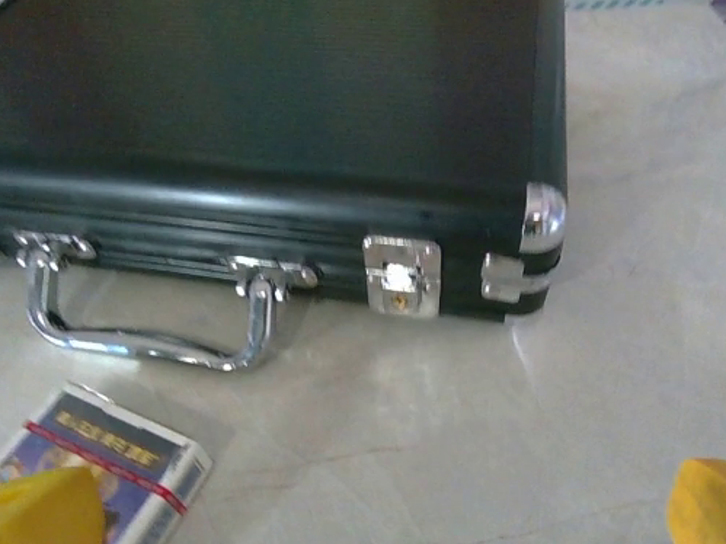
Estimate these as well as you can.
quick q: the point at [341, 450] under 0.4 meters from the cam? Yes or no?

yes

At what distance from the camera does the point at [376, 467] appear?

0.193 meters

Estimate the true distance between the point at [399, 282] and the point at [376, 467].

0.064 meters

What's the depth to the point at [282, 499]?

0.188 meters

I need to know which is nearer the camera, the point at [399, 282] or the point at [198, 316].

the point at [399, 282]

